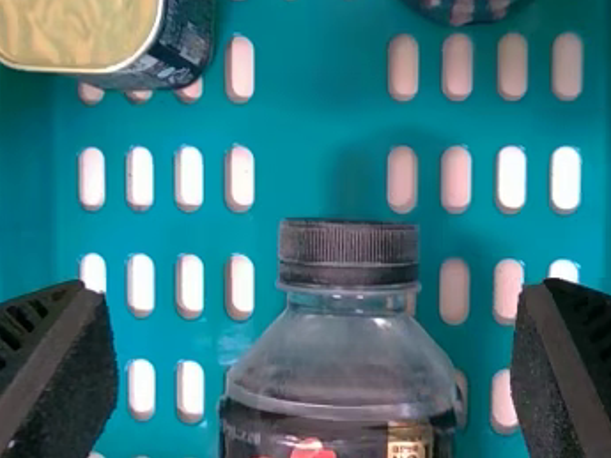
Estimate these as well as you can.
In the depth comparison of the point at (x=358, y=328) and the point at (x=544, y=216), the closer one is the point at (x=358, y=328).
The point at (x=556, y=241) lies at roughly 22.4 cm from the camera.
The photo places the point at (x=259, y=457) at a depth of 17.2 cm.
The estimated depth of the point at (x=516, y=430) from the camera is 22.9 cm.
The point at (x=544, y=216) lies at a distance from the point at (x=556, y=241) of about 0.9 cm.
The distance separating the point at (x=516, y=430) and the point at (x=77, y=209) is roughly 17.1 cm.
